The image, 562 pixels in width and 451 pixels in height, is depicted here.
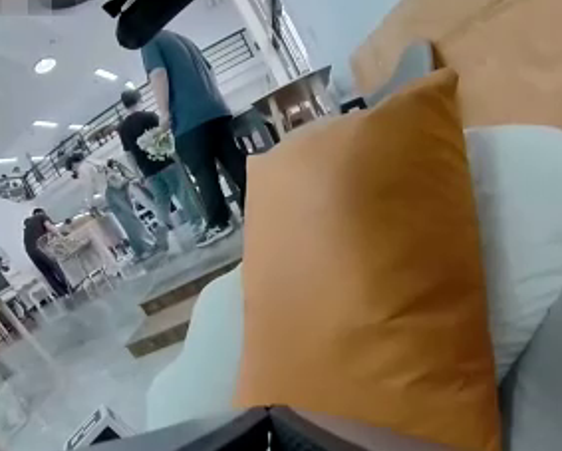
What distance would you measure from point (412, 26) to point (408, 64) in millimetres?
155

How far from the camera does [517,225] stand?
1.014 ft

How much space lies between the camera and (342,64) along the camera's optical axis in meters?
2.069

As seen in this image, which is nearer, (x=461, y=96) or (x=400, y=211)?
(x=400, y=211)

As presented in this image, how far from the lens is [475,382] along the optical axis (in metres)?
0.248

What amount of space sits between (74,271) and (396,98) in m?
3.421

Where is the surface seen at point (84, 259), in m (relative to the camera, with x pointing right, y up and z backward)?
(-2.058, -0.317, -2.769)

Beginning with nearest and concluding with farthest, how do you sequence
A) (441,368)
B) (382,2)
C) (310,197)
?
(441,368), (310,197), (382,2)

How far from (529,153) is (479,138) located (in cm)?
8.4

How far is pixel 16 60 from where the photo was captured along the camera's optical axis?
4.390 m

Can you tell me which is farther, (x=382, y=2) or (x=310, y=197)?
(x=382, y=2)

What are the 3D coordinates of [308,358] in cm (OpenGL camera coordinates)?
(3.2, -14.8, -31.4)

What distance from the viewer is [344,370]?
284 mm

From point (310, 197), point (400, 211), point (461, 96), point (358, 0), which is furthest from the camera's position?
point (358, 0)

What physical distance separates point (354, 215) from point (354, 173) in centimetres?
4.9

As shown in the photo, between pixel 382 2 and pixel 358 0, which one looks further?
pixel 358 0

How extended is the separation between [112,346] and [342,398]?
214.4 centimetres

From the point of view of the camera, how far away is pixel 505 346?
0.290 meters

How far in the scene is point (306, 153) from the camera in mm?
406

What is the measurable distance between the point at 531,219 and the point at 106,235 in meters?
3.450

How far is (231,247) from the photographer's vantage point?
1.964m

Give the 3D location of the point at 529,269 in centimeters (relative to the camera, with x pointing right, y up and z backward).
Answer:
(28.3, -4.3, -28.7)

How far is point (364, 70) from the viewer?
65.93 inches
